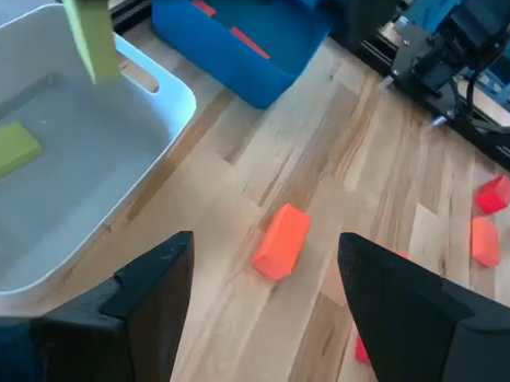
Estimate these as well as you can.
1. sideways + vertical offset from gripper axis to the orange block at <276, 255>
19 millimetres to the right, then 102 millimetres down
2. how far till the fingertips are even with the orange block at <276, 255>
~169 millimetres
